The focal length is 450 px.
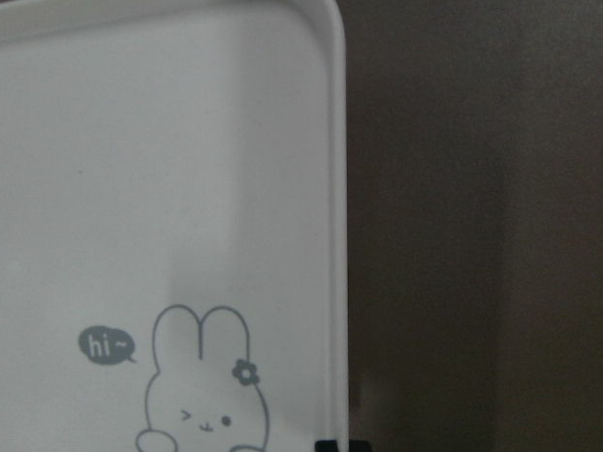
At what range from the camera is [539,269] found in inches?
6.48

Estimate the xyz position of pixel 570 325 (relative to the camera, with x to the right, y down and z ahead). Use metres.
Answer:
(0.097, 0.036, 0.161)

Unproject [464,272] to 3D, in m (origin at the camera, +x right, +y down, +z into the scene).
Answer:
(0.063, 0.018, 0.172)

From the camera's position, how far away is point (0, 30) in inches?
8.12

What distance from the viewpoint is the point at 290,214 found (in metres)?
0.174

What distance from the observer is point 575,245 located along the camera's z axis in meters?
0.161

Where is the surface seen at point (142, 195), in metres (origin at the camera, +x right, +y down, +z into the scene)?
(-0.067, -0.013, 0.191)

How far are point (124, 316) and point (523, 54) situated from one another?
19.2cm

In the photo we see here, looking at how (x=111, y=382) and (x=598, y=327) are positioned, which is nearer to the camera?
(x=598, y=327)

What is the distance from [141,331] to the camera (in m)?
0.191

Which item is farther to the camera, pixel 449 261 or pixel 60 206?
pixel 60 206

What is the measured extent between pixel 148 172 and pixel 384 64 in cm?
10.8

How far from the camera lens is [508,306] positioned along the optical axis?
0.549 feet

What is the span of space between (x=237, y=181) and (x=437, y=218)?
81 mm

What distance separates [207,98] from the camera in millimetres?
183

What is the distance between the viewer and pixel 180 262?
186mm

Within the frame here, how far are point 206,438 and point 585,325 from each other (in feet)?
0.505

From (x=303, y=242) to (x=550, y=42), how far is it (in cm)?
11.8

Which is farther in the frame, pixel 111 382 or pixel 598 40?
pixel 111 382

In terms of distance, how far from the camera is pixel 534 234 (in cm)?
16.5
